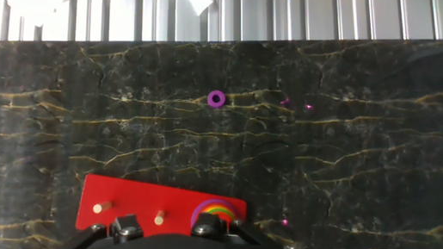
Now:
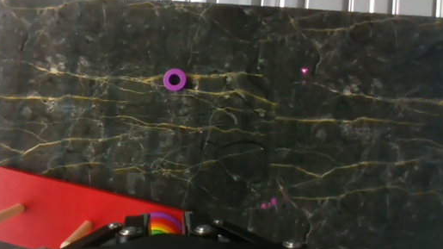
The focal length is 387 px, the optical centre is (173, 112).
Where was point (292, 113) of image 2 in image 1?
[306, 117]
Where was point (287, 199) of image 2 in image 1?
[311, 183]
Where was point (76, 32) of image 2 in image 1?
[139, 69]
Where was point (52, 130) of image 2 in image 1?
[126, 144]
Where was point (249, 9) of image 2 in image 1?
[266, 43]
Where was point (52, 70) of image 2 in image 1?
[122, 98]
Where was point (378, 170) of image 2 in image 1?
[376, 155]
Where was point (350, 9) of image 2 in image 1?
[340, 38]
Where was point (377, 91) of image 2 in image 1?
[367, 96]
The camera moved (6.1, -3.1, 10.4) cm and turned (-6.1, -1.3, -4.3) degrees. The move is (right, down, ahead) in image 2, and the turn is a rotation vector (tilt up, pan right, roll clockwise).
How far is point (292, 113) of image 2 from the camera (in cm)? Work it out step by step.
Match in image 1: (306, 117)
Lens distortion: small
With the camera's turn undone = (306, 117) rotated by (6.1, 1.3, 4.3) degrees = (317, 86)
Shift in y = 86 - 113 = -27 px
Pixels from centre = 86 - 112 = -26 px
Depth = (focal length * move down - pixels from centre * move ahead) / shift = (387 * (-3.1) - (-26) * 10.4) / (-27) = (-1199.7 - (-270.4)) / (-27) = -929.3 / (-27) = 34.4 cm
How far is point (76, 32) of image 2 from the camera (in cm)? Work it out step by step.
Match in image 1: (139, 69)
Lens distortion: small
With the camera's turn undone = (139, 69) rotated by (6.1, 1.3, 4.3) degrees = (152, 25)
Shift in x = 152 - 76 = 76 px
Pixels from centre = 152 - 173 = -21 px
Depth = (focal length * move right - pixels from centre * move ahead) / shift = (387 * 6.1 - (-21) * 10.4) / 76 = (2360.7 - (-218.4)) / 76 = 2579.1 / 76 = 33.9 cm
